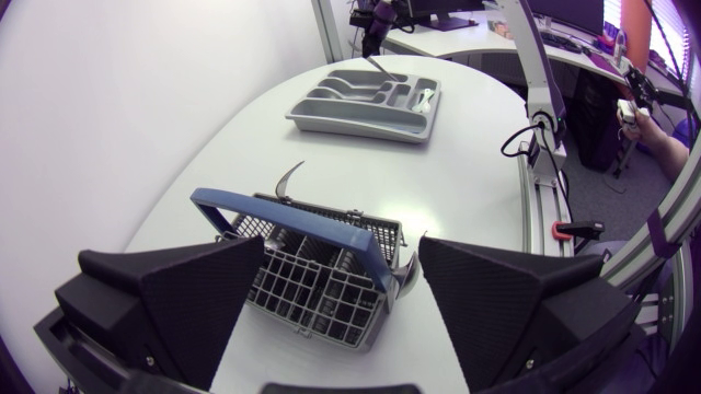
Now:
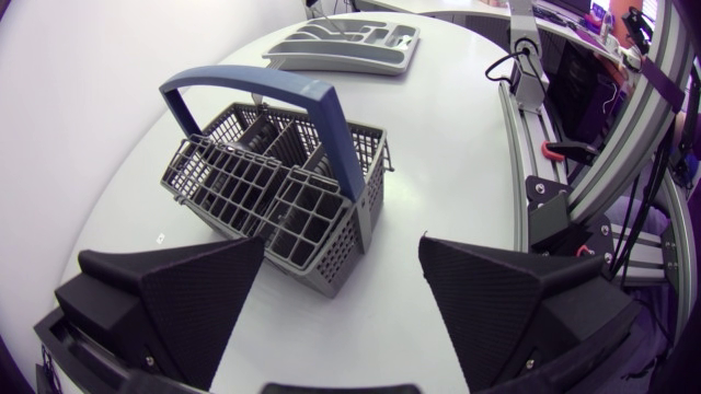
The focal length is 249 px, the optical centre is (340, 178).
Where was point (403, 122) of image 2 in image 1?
[424, 199]
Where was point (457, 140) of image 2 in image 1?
[473, 218]
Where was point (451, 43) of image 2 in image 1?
[471, 95]
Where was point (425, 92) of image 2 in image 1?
[445, 162]
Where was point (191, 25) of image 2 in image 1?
[210, 74]
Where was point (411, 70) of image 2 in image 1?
[433, 135]
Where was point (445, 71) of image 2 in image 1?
[465, 134]
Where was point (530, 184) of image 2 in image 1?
hidden
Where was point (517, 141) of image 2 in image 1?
[529, 220]
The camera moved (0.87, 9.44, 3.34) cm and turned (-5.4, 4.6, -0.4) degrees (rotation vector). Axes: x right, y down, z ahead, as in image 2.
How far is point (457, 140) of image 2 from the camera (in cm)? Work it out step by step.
Match in image 1: (473, 218)
Lens distortion: too large to triangulate
Estimated depth ≈ 36.2 cm
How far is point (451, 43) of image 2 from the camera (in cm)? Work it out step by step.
Match in image 1: (471, 95)
Lens distortion: too large to triangulate
Estimated depth ≈ 58.9 cm
